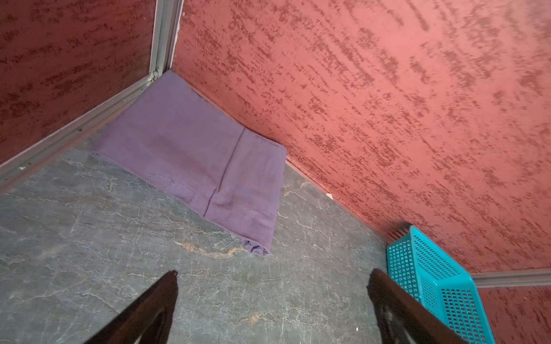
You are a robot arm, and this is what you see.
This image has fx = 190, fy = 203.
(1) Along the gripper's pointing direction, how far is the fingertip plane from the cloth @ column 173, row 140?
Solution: approximately 29.6 cm
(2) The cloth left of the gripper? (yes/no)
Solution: yes
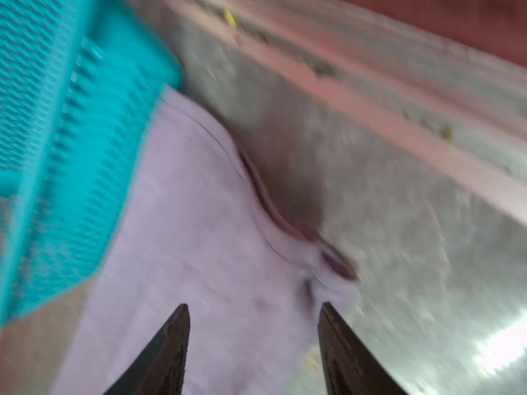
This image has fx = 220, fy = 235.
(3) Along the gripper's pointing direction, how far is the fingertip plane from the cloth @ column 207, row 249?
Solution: approximately 10.0 cm
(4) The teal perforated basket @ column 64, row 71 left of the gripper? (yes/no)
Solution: yes
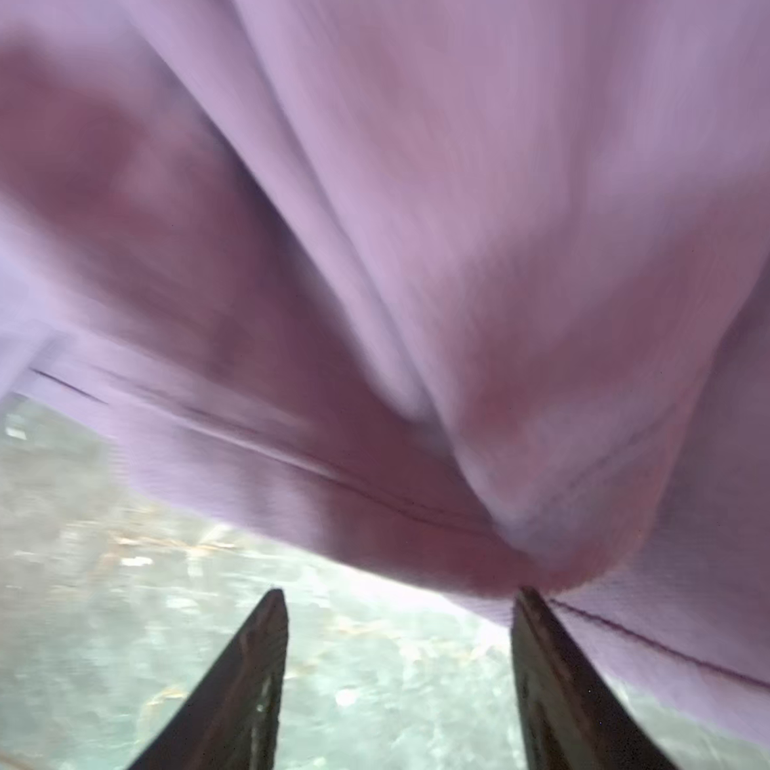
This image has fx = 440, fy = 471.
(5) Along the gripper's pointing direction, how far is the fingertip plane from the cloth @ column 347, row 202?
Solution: approximately 4.8 cm
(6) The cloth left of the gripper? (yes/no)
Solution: yes
